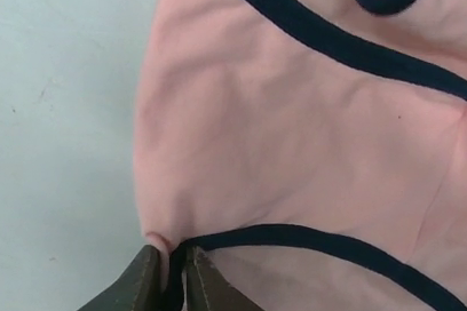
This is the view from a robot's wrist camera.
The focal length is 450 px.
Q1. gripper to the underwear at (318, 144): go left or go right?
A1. right

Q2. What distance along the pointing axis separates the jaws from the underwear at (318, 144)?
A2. about 2.1 centimeters

